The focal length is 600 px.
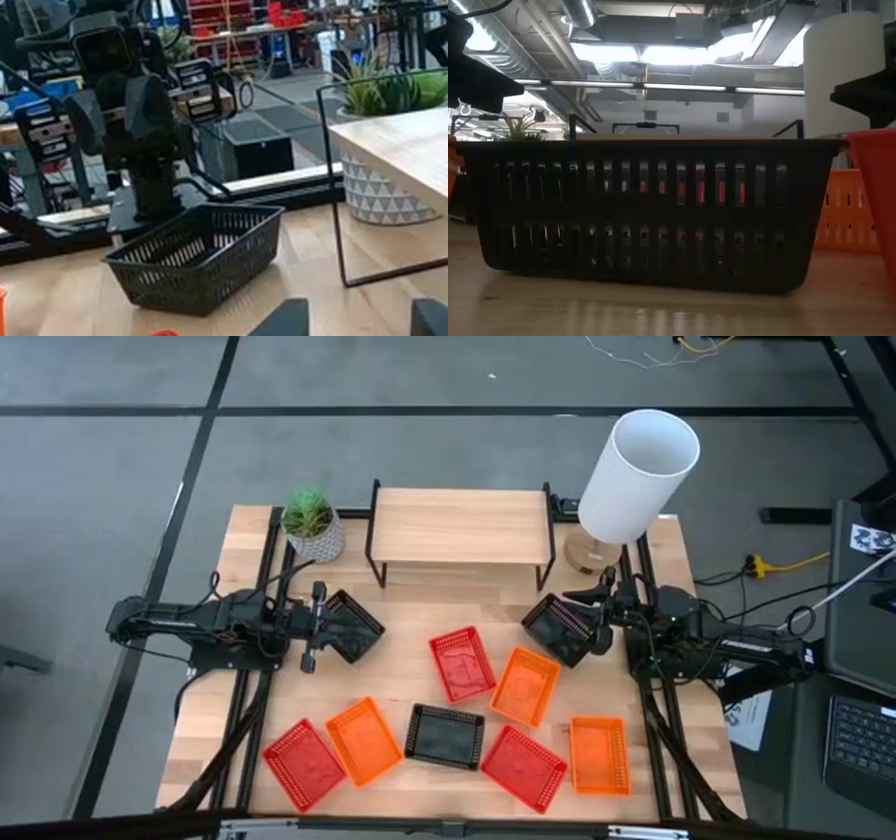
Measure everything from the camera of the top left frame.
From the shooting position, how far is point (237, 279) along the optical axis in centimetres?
56.2

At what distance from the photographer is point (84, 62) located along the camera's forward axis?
1.907 feet

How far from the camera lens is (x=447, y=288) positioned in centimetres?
50.4

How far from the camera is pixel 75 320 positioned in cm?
57.6

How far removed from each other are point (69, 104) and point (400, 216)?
0.366m

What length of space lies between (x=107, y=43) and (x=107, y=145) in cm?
9.3

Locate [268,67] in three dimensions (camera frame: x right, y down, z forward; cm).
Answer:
(27.6, -58.4, 361.8)

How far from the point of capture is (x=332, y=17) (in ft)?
11.648

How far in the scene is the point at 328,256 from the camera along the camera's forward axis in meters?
0.620

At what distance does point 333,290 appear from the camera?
1.771 feet

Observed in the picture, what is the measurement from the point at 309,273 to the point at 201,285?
124 millimetres

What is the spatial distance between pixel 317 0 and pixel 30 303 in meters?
3.225

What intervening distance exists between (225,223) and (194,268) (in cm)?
12.0

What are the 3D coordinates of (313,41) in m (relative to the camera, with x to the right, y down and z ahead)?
(0.541, -0.745, 3.627)

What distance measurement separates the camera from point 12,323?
23.33 inches

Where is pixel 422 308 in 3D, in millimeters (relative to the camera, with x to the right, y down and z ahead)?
(33, 23, 94)

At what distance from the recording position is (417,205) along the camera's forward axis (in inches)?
26.17

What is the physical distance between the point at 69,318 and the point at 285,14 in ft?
10.519
